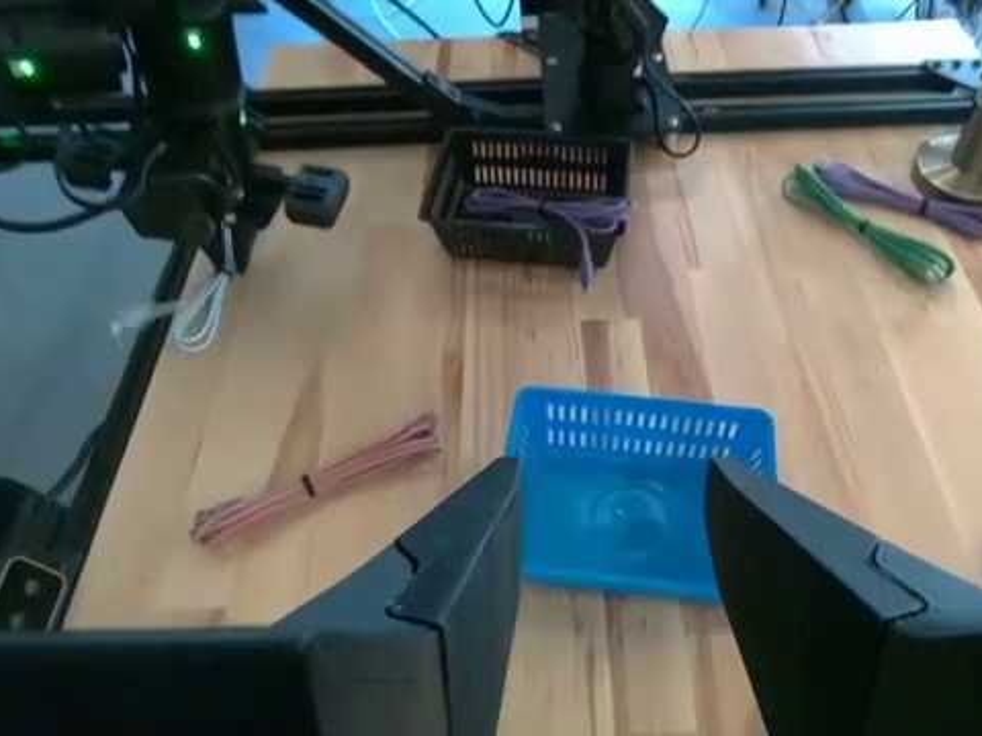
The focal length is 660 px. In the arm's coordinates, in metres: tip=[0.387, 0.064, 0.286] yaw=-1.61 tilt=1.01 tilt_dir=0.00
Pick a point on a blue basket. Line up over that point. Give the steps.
Blue basket: at (614, 450)
Going straight down, the gripper lands: below the image
Offset right in the image ≈ 0.009 m
Offset up in the image ≈ 0.171 m
Image right, in the arm's axes = (cos(yaw), sin(yaw)) = (cos(-1.61), sin(-1.61)) = (-0.039, -0.999)
Image up, in the arm's axes = (-sin(yaw), cos(yaw)) = (0.999, -0.039)
Move = offset right · image right + offset up · image up = 0.009 · (-0.039, -0.999) + 0.171 · (0.999, -0.039) = (0.170, -0.016) m
New position = tip + move = (0.387, 0.064) + (0.170, -0.016) = (0.557, 0.048) m
Distance to move = √(0.170² + (-0.016)²) = 0.171 m
Lined up before moving (within 0.02 m)? 0.171 ≥ 0.02, so no
